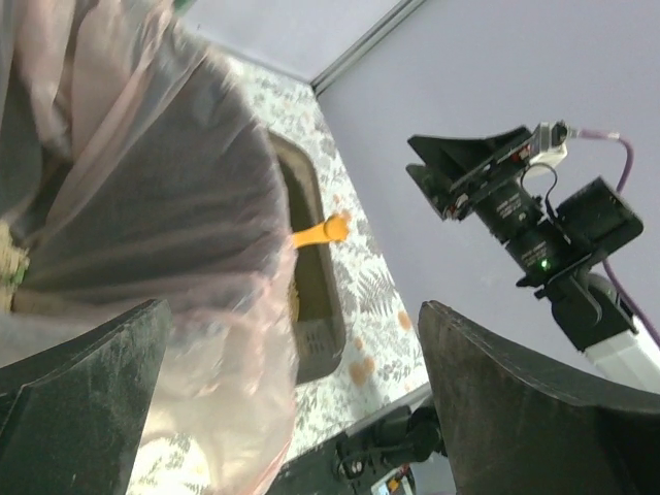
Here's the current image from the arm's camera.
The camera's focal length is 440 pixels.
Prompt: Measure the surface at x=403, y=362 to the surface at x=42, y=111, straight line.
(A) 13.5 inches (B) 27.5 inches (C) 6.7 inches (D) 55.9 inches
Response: B

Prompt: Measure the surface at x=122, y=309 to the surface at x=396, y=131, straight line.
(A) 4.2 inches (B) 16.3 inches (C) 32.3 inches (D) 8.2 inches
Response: C

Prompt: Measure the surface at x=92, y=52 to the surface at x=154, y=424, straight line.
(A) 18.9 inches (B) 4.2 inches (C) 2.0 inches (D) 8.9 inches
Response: D

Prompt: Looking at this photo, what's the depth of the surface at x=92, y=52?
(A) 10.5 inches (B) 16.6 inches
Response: A

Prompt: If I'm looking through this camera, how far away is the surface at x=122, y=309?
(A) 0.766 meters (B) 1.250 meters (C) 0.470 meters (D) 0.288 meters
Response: D

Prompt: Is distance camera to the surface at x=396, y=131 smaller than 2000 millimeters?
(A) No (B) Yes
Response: B

